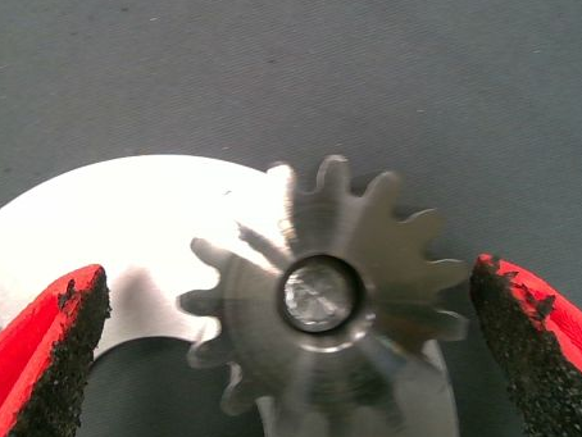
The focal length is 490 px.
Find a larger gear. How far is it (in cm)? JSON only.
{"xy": [326, 309], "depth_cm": 8.6}
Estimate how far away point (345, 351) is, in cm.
8.4
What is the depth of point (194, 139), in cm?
12.5
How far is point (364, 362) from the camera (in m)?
0.084
